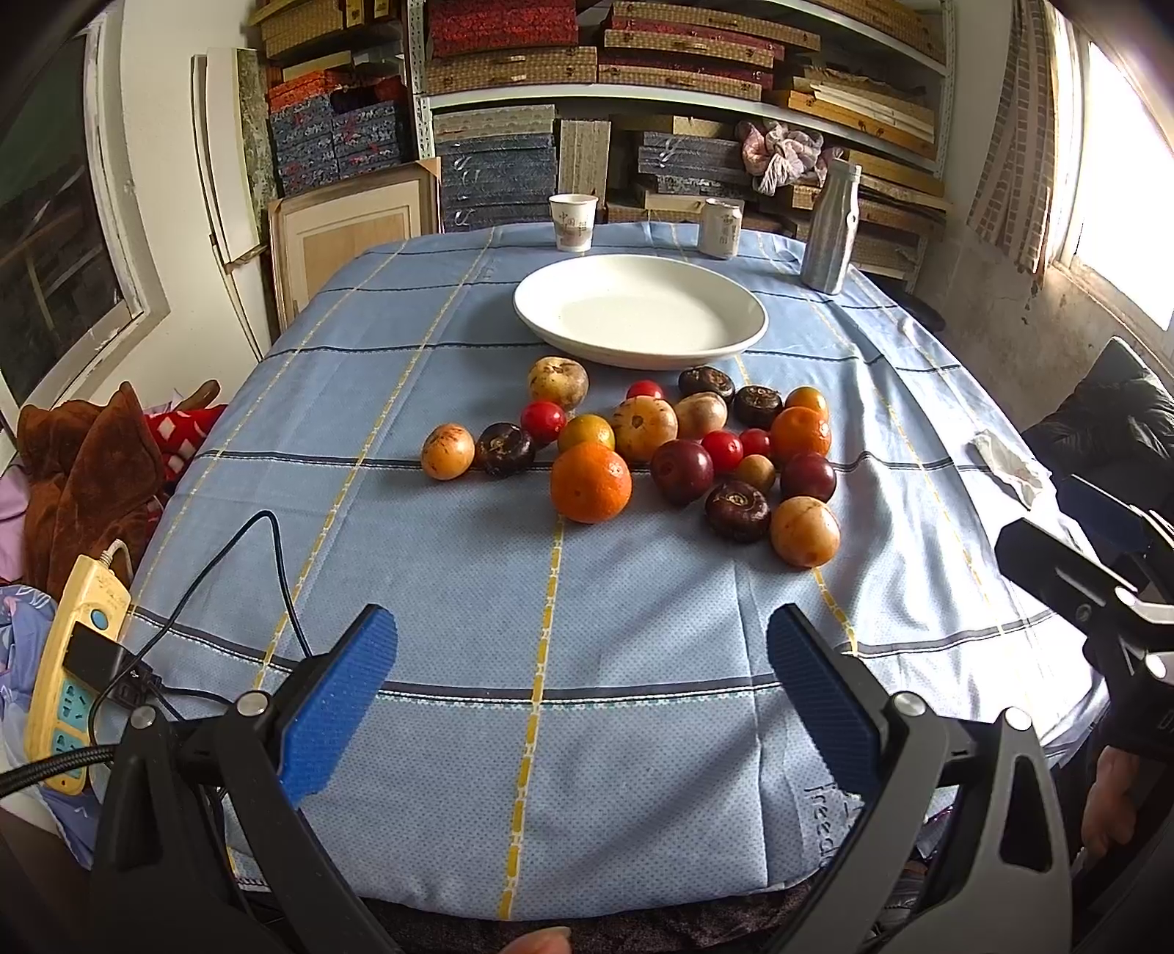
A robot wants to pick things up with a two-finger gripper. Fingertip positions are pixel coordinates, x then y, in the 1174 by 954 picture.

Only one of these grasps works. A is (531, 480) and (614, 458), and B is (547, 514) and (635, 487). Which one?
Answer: B

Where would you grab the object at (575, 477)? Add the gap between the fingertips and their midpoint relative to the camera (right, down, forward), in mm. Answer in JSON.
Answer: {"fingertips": [[528, 516], [650, 481]], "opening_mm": 78, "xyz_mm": [7, 9, 270]}

